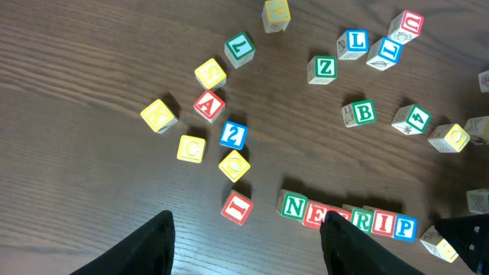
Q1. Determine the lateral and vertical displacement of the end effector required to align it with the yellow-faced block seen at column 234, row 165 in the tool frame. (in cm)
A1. Move 1.4 cm left and 9.3 cm down.

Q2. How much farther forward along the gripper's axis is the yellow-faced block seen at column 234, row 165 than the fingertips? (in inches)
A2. Approx. 7.5 in.

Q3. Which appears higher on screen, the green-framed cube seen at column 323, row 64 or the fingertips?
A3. The green-framed cube seen at column 323, row 64 is higher in the shot.

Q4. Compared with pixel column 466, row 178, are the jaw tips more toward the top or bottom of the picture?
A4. The jaw tips are nearer the bottom of the picture than pixel column 466, row 178.

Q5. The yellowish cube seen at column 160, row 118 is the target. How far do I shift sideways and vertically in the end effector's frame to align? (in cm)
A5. You'd move 10.4 cm left and 4.0 cm down.

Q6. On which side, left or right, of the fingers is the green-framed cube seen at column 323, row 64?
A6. I'm going with right.

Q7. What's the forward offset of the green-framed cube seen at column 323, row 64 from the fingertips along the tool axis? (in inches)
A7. Estimated 10.5 in.

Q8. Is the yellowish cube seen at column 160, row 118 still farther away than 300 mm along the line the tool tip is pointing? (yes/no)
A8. no

